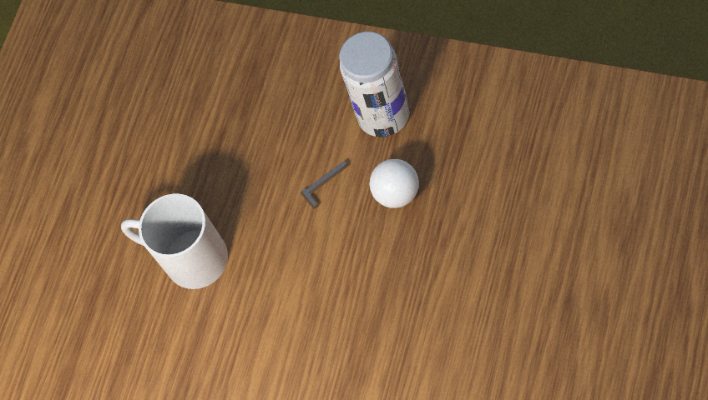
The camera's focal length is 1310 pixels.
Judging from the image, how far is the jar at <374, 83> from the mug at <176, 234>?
Looks like 0.30 m.
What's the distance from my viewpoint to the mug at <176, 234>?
1.54 m or so.
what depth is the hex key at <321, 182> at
Approximately 1.55 m.
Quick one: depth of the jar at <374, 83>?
Roughly 1.45 m from the viewpoint.
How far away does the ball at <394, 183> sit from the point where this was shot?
1.48 m or so.
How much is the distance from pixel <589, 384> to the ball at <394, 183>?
The distance is about 0.31 m.
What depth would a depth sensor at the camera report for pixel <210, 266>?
I'd estimate 1.49 m.
